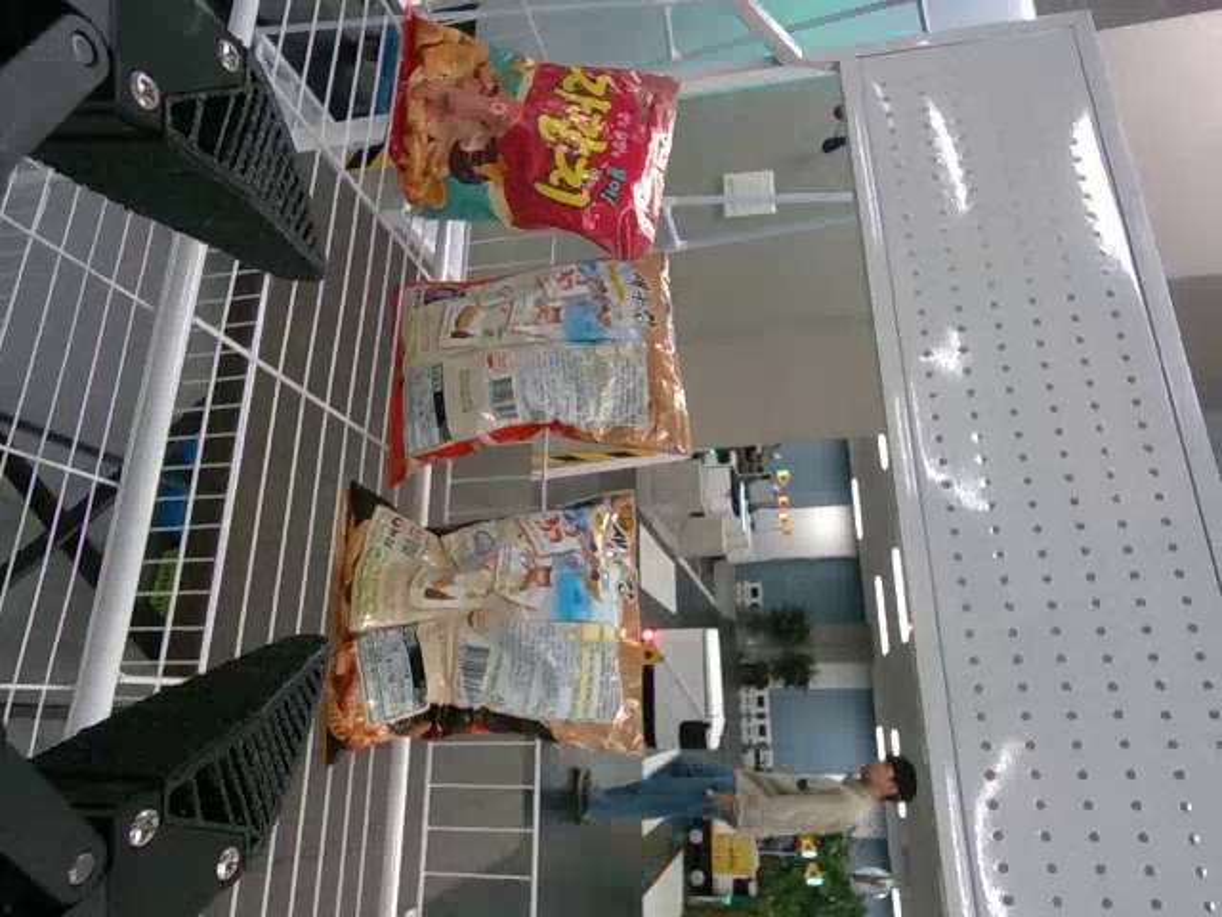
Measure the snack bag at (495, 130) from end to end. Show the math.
Actual size ≈ 21.0 cm
Endpoints: (393, 110), (664, 165)
Apparent size = √((664 - 393)² + (165 - 110)²) = 277 px
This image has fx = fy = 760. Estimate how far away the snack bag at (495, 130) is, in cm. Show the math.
Depth = focal length · actual size / apparent size = 760 · 21.0 / 277 = 57.6 cm
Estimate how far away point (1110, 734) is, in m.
0.432
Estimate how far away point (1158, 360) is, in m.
0.493
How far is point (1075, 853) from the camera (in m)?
0.417
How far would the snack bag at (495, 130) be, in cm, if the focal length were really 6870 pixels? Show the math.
Depth = focal length · actual size / apparent size = 6870 · 21.0 / 277 = 520.8 cm
